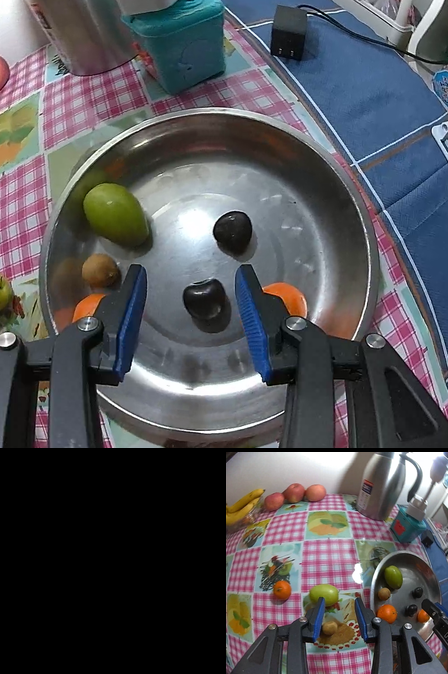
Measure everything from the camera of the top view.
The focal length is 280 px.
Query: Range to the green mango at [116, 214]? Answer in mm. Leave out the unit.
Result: 187
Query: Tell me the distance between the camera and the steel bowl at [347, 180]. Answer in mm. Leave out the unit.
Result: 167
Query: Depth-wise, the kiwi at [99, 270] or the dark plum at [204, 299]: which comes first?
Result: dark plum
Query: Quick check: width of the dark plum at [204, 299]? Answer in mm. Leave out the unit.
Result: 28
